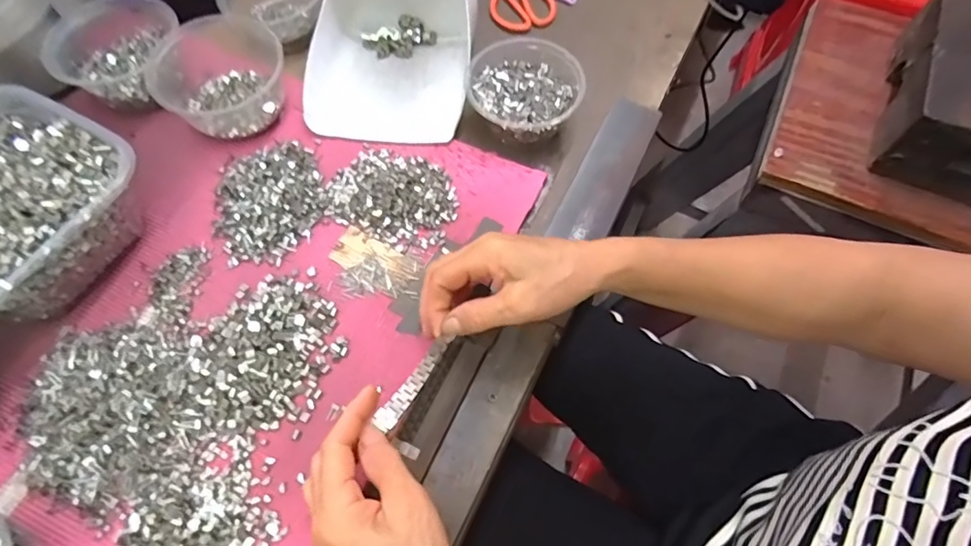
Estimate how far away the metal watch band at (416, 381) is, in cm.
34.5
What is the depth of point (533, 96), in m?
0.467
